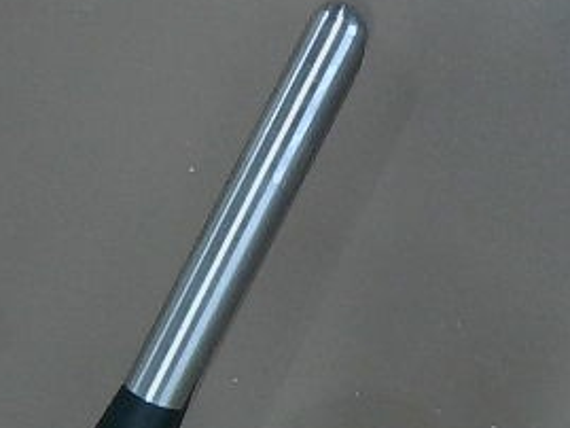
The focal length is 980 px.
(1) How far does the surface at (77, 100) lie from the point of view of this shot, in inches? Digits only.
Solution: 16.9
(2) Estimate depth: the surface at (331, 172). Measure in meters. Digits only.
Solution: 0.398
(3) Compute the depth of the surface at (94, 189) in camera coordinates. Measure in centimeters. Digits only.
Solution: 42.4
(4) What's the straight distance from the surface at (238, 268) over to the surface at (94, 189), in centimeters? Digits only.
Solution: 7.7
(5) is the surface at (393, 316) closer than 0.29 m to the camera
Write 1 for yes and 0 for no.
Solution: 0
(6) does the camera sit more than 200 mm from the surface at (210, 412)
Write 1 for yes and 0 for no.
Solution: 1
